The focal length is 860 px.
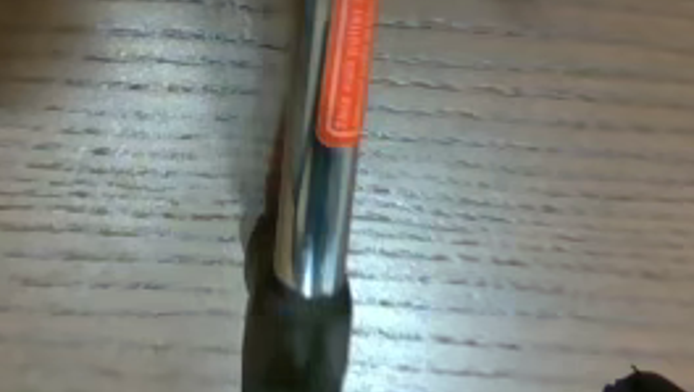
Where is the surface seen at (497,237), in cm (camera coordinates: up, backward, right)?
(-0.7, -15.3, 2.6)

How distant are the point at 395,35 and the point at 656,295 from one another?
7.1 cm

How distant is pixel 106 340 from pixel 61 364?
0.034 feet

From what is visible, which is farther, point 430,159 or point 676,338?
point 676,338

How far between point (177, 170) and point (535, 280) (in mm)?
67

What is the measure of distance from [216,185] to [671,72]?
7.6cm

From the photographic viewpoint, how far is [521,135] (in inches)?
5.65

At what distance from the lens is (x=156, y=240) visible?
147 millimetres

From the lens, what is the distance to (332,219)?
0.364 feet

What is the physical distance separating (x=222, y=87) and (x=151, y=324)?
0.159 feet

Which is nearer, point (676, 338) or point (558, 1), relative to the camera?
point (558, 1)

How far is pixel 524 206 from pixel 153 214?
6.4 cm

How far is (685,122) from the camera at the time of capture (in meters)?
0.145

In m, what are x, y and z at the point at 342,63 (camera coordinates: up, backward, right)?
(0.016, -0.104, -0.001)

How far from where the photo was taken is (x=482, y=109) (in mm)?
141

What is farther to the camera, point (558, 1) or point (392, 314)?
point (392, 314)

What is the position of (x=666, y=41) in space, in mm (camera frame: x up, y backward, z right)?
(25, -138, 50)

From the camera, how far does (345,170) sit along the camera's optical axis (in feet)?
0.357

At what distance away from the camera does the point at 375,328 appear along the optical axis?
161 millimetres

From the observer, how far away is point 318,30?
104 mm

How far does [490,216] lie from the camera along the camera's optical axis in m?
0.151
